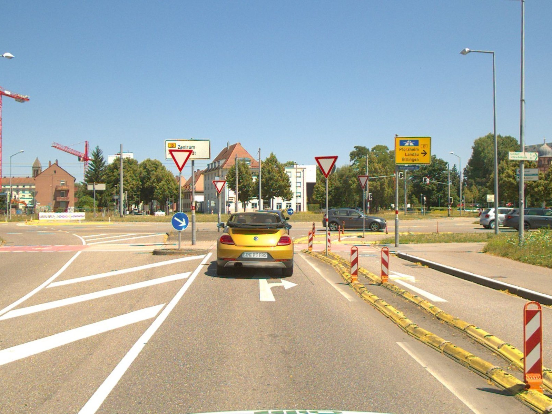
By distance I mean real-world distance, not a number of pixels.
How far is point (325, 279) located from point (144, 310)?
197 inches

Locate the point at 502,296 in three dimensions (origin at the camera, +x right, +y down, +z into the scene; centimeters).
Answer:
(418, 158, 1036)

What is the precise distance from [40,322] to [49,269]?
26.1 ft

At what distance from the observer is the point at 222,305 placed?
8.93 metres

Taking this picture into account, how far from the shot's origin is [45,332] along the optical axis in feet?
22.9

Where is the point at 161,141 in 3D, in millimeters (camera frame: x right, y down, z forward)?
(-4622, -2537, 22471)

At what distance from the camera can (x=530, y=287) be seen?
34.9ft

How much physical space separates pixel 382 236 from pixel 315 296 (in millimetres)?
21087

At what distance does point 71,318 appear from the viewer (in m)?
7.92

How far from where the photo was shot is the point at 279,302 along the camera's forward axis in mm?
9399

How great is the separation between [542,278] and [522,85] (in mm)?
8907

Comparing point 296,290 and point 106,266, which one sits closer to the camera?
point 296,290

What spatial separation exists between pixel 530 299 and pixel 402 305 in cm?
251

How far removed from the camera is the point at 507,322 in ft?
25.6

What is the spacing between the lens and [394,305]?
913cm

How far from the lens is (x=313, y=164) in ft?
62.6

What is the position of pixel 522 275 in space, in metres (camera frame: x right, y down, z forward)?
(5.42, 1.44, 12.31)

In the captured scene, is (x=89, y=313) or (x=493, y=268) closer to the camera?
(x=89, y=313)

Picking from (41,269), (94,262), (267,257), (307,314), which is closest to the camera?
(307,314)

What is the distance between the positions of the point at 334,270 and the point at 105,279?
566cm

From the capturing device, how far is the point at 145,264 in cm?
1560

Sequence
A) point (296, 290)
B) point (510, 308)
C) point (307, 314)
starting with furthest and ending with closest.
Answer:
1. point (296, 290)
2. point (510, 308)
3. point (307, 314)

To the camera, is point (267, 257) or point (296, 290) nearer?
point (296, 290)
